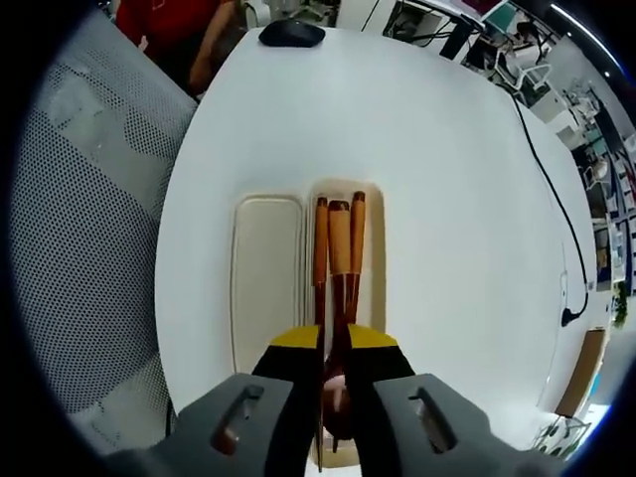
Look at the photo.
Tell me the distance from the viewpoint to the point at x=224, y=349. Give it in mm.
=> 130mm
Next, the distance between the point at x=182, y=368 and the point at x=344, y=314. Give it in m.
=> 0.149m
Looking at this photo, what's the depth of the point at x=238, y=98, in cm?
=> 18.1cm
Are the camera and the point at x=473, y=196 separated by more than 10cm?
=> yes
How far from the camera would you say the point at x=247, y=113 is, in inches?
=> 7.0in
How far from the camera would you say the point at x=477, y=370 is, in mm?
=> 144mm
